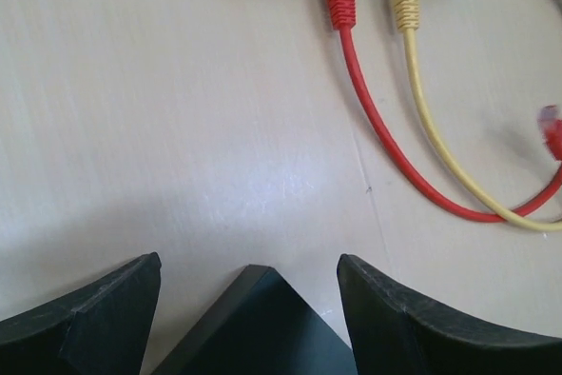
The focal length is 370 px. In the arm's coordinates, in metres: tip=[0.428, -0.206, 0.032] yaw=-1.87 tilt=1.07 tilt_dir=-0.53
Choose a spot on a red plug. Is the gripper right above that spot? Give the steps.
Red plug: at (341, 14)
Spot straight below the gripper: (235, 262)
Offset right in the picture ≈ 0.047 m
Offset up in the picture ≈ 0.119 m
Picture right, in the arm's axes = (cos(yaw), sin(yaw)) = (cos(-1.87), sin(-1.87)) = (-0.295, -0.956)
Picture up, in the arm's axes = (-sin(yaw), cos(yaw)) = (0.956, -0.295)
Move = offset right × picture right + offset up × picture up = 0.047 × (-0.295, -0.956) + 0.119 × (0.956, -0.295) = (0.100, -0.080) m
Target = tip + move = (0.428, -0.206) + (0.100, -0.080) = (0.528, -0.286) m
Length of the move = √(0.100² + (-0.080)²) = 0.128 m
Lined up (within 0.02 m)? 0.128 ≥ 0.02, so no
